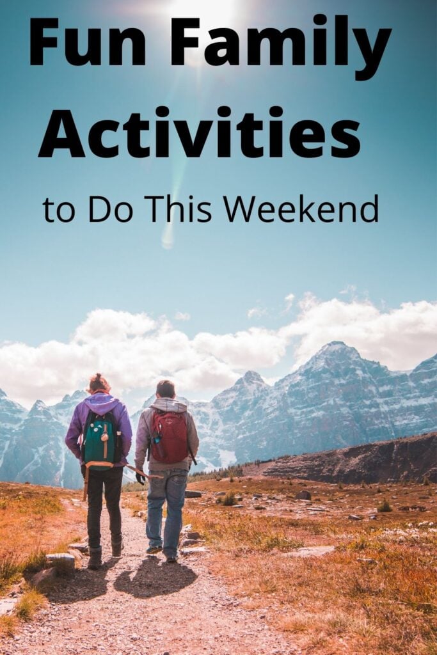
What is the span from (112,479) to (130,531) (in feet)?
26.5

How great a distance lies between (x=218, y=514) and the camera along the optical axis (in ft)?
85.0

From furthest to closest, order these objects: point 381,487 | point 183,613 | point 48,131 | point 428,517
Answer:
point 381,487 → point 428,517 → point 48,131 → point 183,613

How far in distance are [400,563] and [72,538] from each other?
9127 millimetres

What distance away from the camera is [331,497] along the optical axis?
46219mm

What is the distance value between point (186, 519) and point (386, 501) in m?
19.0

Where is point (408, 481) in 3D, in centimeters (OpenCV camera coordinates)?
(2759, 2243, 6881)

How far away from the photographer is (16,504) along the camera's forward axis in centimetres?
2489

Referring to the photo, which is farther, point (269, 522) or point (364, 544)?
point (269, 522)

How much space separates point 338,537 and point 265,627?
10.8 m

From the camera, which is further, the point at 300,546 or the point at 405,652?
the point at 300,546

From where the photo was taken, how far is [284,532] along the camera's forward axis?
1639 cm

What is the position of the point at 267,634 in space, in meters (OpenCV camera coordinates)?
(0.60, 3.78, 5.83)

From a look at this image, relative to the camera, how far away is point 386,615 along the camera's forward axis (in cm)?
604

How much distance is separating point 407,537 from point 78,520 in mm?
13877

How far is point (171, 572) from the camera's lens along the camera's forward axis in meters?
9.57

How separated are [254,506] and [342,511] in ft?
19.9

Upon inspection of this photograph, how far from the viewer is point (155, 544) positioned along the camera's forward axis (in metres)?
11.1

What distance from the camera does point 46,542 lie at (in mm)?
13211

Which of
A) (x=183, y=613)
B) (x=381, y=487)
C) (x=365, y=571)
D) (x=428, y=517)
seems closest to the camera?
(x=183, y=613)

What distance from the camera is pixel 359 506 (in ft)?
118

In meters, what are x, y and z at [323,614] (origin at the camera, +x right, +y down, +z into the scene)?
(1.37, 3.74, 6.17)

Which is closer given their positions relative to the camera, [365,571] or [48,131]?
[365,571]
